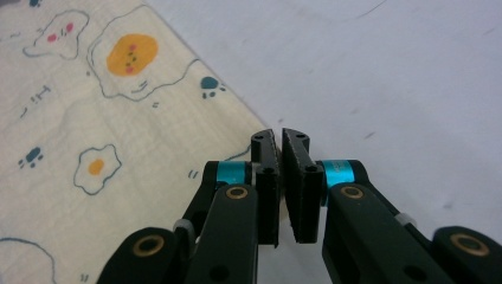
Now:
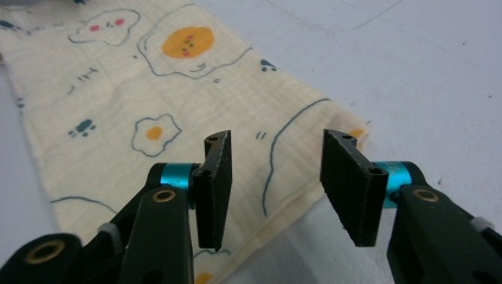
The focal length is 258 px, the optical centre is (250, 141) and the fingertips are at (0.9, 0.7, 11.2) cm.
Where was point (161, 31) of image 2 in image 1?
[107, 39]
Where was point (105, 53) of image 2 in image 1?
[59, 69]
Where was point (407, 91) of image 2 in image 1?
[417, 95]
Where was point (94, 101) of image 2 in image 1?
[44, 125]
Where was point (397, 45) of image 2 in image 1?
[408, 36]
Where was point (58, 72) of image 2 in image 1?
[14, 91]
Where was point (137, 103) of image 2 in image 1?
[84, 130]
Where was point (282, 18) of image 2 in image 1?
[277, 8]
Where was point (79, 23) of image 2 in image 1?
[37, 32]
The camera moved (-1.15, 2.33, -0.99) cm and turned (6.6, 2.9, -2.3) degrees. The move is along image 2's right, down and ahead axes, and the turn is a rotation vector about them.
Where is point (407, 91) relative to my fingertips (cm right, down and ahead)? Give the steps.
In image 1: (417, 95)
Lens distortion: small
With the camera's turn undone = (417, 95) rotated by (-6.6, -2.9, 2.3) degrees = (398, 132)
Disparity in y = 132 - 91 = 41 px
Pixels from centre = 132 - 141 = -9 px
Depth = (focal length · move down - pixels from centre · move ahead) / disparity = (258 · 2.33 - (-9) · (-0.99)) / 41 = (601.14 - 8.91) / 41 = 592.23 / 41 = 14.4 cm
Right of the camera = (x - centre x) · depth / focal length = (407 - 250) · 14.4 / 258 = 8.8 cm
Down from the camera = (y - centre y) · depth / focal length = (91 - 141) · 14.4 / 258 = -2.8 cm
From the fingertips = (right, down, depth) - fingertips = (8.8, -2.8, 14.4) - (0.9, 0.7, 11.2) = (7.9, -3.5, 3.2) cm
Between the fingers? no
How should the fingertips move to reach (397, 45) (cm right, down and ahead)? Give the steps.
In image 1: (408, 36)
Lens distortion: small
With the camera's turn undone = (408, 36) rotated by (-6.6, -2.9, 2.3) degrees = (388, 77)
Disparity in y = 77 - 45 = 32 px
Pixels from centre = 77 - 141 = -64 px
Depth = (focal length · move down - pixels from centre · move ahead) / disparity = (258 · 2.33 - (-64) · (-0.99)) / 32 = (601.14 - 63.36) / 32 = 537.78 / 32 = 16.8 cm
Right of the camera = (x - centre x) · depth / focal length = (397 - 250) · 16.8 / 258 = 9.6 cm
Down from the camera = (y - centre y) · depth / focal length = (45 - 141) · 16.8 / 258 = -6.3 cm
From the fingertips = (right, down, depth) - fingertips = (9.6, -6.3, 16.8) - (0.9, 0.7, 11.2) = (8.7, -7.0, 5.6) cm
Between the fingers? no
